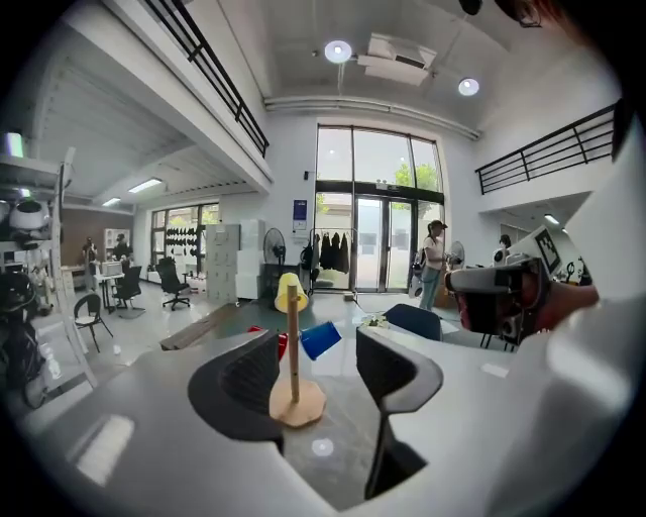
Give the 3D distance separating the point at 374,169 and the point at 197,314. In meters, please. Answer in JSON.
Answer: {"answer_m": 5.18}
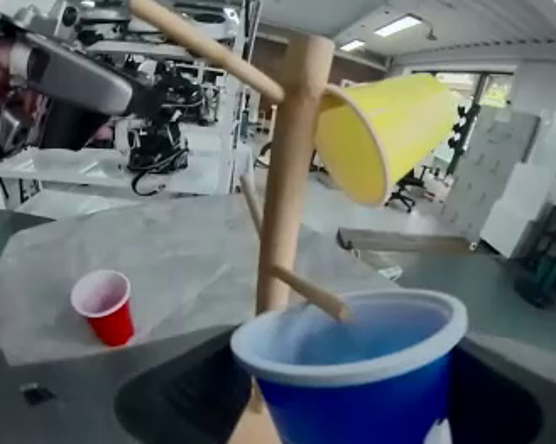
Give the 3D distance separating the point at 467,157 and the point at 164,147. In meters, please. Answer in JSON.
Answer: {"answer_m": 3.37}
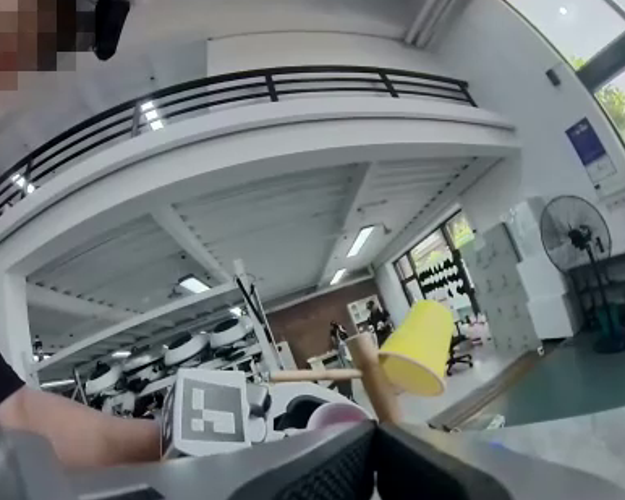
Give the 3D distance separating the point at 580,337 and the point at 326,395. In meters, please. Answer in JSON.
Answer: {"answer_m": 3.06}
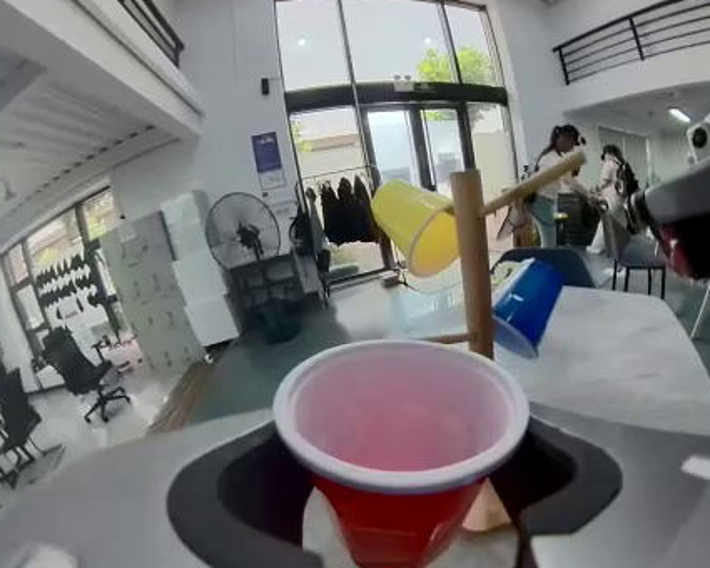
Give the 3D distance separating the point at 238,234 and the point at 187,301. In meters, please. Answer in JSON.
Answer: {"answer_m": 1.04}
